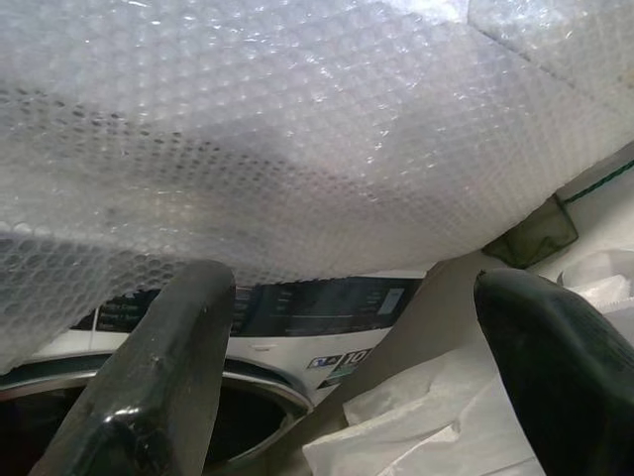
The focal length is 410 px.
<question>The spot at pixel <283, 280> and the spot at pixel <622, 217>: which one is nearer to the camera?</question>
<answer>spot at pixel <283, 280></answer>
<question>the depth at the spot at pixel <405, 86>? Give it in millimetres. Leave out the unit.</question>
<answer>201</answer>
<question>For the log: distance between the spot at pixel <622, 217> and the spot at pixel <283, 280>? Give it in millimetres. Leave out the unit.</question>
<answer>357</answer>
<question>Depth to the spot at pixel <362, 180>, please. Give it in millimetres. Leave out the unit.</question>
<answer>241</answer>
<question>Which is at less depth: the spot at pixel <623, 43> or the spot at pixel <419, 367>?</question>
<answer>spot at pixel <623, 43></answer>
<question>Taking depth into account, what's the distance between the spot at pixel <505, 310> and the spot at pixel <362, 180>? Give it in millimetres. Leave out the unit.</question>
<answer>166</answer>
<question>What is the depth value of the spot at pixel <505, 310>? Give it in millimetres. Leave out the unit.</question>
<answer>85</answer>
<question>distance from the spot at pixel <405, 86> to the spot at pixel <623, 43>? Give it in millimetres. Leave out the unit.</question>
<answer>140</answer>
